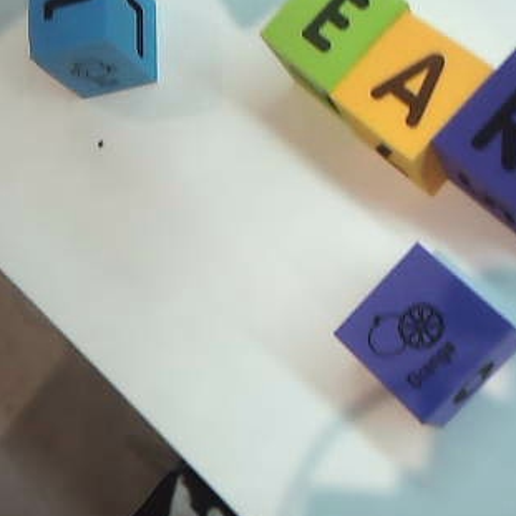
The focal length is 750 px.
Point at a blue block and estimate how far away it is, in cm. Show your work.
Pixel: (90, 12)
Endpoints: (28, 27), (154, 22)
Span in pixels = √((154 - 28)² + (27 - 22)²) = 126 px
True span ≈ 7.1 cm
Distance from the camera = focal length · true span / span in pixels = 750 · 7.1 / 126 = 42.3 cm
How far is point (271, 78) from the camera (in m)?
0.42
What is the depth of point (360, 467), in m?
0.35
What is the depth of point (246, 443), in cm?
37.6
